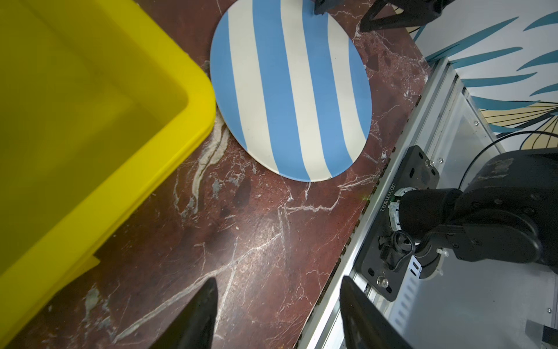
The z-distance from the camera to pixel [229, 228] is 7.1in.
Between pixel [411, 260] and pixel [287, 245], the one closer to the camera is pixel [287, 245].
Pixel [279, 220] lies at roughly 8.0in from the camera.
